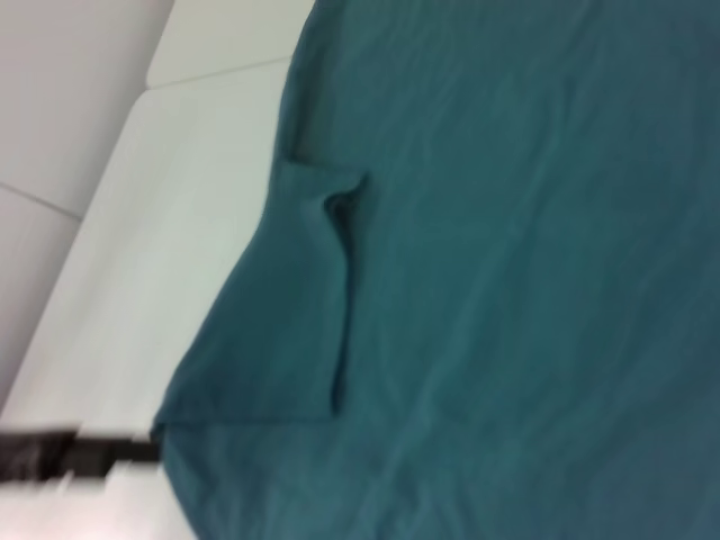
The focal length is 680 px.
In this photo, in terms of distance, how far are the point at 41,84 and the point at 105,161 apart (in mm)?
105

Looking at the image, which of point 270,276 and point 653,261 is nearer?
point 653,261

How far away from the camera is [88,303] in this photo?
0.707 m

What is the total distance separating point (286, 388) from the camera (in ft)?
1.469

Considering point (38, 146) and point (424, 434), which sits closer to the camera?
point (424, 434)

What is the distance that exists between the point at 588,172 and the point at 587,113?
0.120 feet

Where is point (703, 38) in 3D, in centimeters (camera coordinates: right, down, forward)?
(16.3, -11.3, 33.3)

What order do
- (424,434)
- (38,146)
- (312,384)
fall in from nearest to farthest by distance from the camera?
(424,434)
(312,384)
(38,146)

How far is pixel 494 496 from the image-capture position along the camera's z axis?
32.4 centimetres

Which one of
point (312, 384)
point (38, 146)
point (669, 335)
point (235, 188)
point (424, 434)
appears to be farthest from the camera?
point (38, 146)

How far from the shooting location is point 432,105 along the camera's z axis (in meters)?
0.451

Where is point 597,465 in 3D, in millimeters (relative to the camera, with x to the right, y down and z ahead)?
(99, 83, 297)

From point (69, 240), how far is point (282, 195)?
1.320 feet

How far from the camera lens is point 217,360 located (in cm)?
49.6

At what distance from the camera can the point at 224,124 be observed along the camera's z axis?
64.0 cm

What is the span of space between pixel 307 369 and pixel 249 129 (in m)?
0.258

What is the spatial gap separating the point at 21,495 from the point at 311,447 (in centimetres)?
39.8

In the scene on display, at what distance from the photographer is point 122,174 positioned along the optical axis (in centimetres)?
75.7

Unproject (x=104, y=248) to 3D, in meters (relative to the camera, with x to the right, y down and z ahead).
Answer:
(-0.278, -0.026, 0.726)

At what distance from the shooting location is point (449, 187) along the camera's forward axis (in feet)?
1.359

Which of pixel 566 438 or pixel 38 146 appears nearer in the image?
pixel 566 438

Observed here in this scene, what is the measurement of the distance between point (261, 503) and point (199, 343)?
0.450ft

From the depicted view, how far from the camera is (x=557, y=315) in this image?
33.4 centimetres
